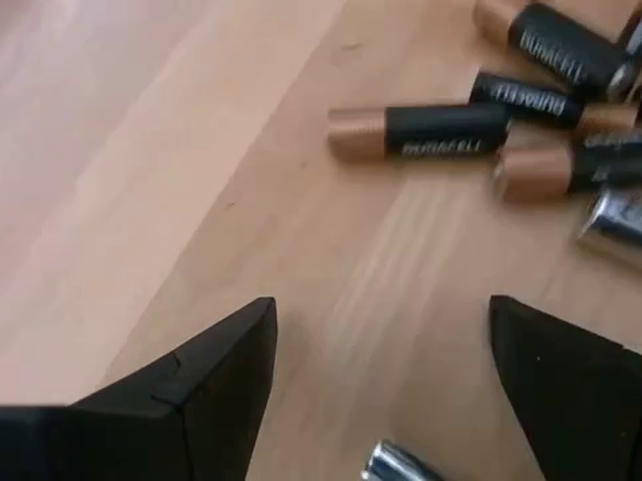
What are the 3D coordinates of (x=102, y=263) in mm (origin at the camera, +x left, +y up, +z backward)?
(64, -7, -131)

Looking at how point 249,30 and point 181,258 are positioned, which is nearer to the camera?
point 181,258

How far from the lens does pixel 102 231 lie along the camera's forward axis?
13.5 centimetres

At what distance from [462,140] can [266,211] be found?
58mm

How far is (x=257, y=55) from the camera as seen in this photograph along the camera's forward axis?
0.144 m

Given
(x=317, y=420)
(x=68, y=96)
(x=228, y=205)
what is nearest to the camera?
(x=317, y=420)

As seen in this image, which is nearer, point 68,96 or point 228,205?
point 228,205

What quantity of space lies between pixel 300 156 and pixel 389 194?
0.029m

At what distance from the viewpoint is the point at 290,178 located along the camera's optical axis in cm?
12.9

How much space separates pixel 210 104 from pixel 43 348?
8.7cm

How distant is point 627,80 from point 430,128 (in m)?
0.049

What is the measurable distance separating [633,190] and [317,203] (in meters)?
0.085

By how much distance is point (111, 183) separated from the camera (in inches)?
5.48

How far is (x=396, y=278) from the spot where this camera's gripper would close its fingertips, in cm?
1.2

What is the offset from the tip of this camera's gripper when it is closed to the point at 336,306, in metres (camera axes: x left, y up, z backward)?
(0.012, 0.003, -0.007)

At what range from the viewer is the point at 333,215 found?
0.123 m

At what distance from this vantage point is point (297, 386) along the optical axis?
11.1cm

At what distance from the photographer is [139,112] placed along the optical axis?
0.478ft

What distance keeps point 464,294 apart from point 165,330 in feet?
0.268

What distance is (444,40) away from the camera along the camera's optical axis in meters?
0.134

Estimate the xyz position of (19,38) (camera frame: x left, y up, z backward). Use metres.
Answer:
(0.111, 0.075, -0.165)

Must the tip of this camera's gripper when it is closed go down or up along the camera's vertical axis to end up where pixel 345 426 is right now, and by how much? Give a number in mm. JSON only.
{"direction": "down", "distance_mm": 26}

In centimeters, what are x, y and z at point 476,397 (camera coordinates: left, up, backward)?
(-3.8, -3.8, -10.2)

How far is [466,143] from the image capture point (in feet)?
0.372

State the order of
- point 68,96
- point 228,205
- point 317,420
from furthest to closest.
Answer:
point 68,96, point 228,205, point 317,420

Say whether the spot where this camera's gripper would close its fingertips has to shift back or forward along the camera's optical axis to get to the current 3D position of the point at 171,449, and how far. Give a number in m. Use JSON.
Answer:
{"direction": "back", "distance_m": 0.051}

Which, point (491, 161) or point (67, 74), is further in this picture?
point (67, 74)
